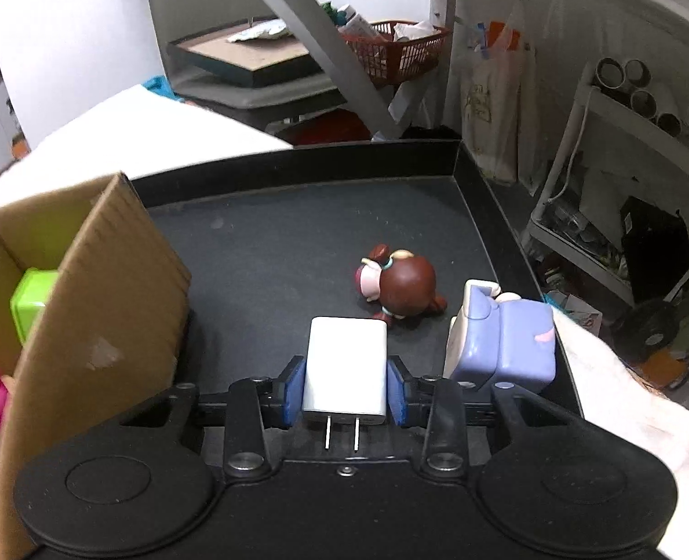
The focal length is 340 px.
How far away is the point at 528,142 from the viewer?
1.441 feet

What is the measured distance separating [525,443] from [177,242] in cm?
25.1

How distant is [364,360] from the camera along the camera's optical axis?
12.7cm

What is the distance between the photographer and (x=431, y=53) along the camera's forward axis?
19.19 inches

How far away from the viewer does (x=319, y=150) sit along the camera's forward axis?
0.796ft

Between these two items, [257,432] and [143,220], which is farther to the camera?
[143,220]

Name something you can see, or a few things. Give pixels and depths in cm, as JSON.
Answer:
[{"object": "lilac block toy", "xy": [502, 339], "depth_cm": 13.2}, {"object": "box", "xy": [95, 309], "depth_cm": 10.6}, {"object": "black tray", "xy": [291, 236], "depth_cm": 23.1}, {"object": "brown-haired figurine", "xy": [401, 287], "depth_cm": 16.6}, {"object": "table", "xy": [192, 136], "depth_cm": 34.3}, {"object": "white plug charger", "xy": [345, 366], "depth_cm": 12.6}]

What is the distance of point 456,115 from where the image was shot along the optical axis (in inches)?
26.74

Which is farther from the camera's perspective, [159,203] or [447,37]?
[447,37]

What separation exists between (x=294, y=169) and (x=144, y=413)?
21.6cm

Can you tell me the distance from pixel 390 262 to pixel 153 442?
0.448 feet

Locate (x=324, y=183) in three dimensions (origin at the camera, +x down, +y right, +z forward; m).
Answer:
(-0.076, -0.016, 0.261)

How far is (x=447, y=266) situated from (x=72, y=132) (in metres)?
0.711

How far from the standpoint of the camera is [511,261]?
182 mm

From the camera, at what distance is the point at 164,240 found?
0.154 m

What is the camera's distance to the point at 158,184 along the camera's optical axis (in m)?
0.245

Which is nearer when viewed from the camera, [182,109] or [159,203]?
[159,203]

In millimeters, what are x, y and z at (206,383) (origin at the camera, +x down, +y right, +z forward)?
(57, -76, 170)
